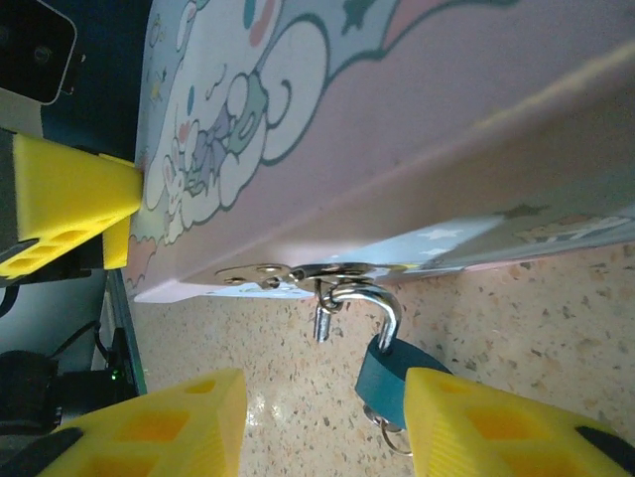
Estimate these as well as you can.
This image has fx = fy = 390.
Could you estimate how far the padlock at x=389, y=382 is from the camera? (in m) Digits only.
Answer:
0.10
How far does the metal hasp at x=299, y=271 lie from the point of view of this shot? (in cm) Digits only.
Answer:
8
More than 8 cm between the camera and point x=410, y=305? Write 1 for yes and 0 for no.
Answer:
1
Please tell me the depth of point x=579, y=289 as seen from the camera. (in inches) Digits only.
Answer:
3
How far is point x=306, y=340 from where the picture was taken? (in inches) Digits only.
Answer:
7
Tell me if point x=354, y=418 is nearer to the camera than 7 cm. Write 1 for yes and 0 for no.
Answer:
0
